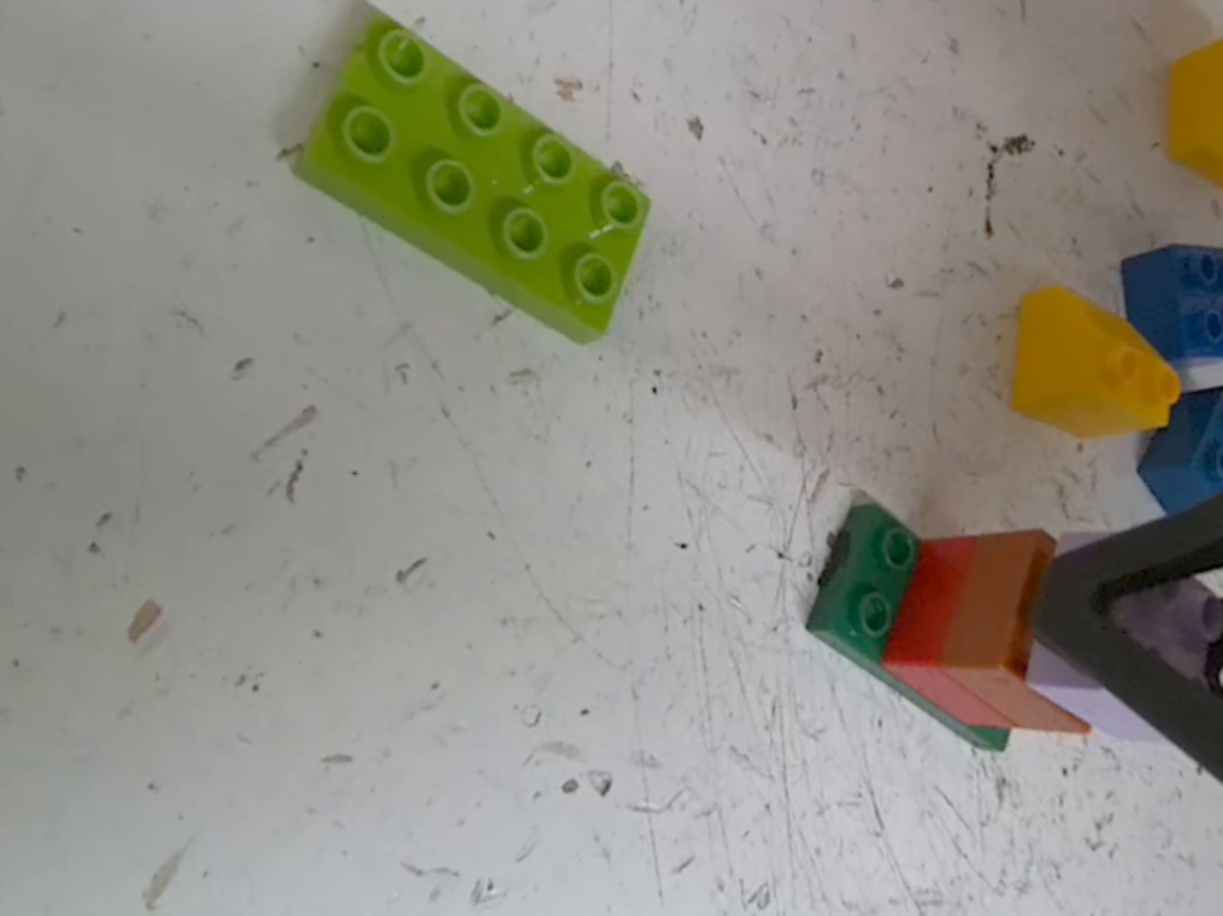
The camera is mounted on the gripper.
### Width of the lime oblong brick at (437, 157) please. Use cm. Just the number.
3.3

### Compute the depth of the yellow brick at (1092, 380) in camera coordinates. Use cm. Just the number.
30.1

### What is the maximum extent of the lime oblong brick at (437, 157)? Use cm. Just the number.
6.3

